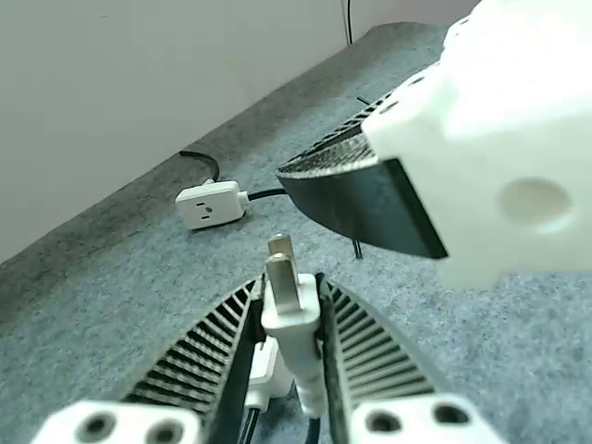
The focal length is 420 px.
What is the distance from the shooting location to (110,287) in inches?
12.40

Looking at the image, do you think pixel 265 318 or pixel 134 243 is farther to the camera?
pixel 134 243

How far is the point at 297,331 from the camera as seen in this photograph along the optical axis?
0.111m

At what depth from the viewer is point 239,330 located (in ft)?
0.343

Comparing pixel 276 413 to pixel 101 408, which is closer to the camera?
pixel 101 408

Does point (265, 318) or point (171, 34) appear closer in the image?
point (265, 318)

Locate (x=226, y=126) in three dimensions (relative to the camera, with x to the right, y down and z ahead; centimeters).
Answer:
(-9.0, -12.4, 53.7)

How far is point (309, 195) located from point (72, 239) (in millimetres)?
354

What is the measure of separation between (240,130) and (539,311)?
39.3 centimetres

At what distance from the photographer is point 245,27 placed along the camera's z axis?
1.708ft

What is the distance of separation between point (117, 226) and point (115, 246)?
35 millimetres

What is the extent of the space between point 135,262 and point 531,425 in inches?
11.11

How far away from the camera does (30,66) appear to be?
374mm

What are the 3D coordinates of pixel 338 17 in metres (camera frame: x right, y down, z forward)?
(0.063, -0.309, 0.630)

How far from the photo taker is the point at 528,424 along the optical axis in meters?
0.165

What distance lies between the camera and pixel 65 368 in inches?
10.10

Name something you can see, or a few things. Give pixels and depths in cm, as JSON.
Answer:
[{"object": "white two-prong plug", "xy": [291, 310], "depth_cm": 11.3}, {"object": "socket", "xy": [211, 204], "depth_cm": 33.7}]

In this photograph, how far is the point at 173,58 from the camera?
1.528 feet
